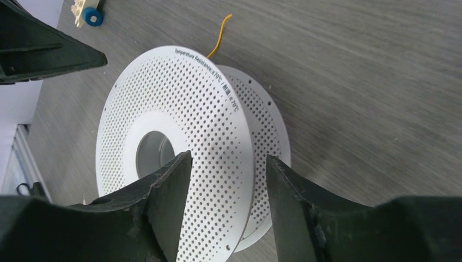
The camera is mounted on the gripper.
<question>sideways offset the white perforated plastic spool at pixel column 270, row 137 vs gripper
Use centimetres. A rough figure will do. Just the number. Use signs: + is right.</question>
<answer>+4</answer>
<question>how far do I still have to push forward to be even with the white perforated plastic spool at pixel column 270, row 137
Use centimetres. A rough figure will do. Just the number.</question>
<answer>5</answer>
